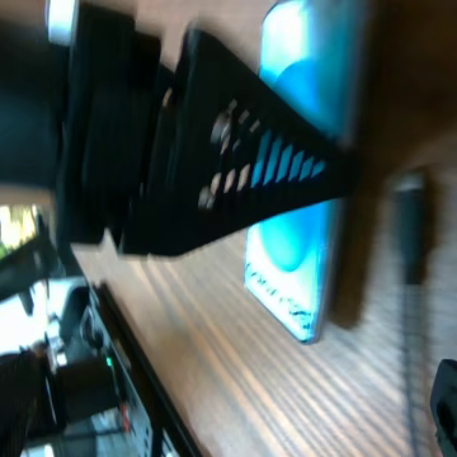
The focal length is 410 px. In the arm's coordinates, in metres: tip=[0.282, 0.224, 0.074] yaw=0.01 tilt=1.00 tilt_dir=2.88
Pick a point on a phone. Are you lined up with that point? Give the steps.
Phone: at (312, 33)
Going straight down, the gripper lands at: (445, 300)
Offset right in the picture ≈ -0.058 m
Offset up in the picture ≈ 0.097 m
Picture right, in the arm's axes = (cos(yaw), sin(yaw)) = (cos(0.01), sin(0.01)) = (1.000, 0.010)
Picture up, in the arm's axes = (-sin(yaw), cos(yaw)) = (-0.010, 1.000)
Move = offset right * picture right + offset up * picture up = -0.058 * (1.000, 0.010) + 0.097 * (-0.010, 1.000) = (-0.059, 0.096) m
New position = tip + move = (0.282, 0.224) + (-0.059, 0.096) = (0.223, 0.320) m
Length of the move = sqrt((-0.059)^2 + 0.096^2) = 0.113 m
Lined up (within 0.02 m)? 0.113 >= 0.02, so no
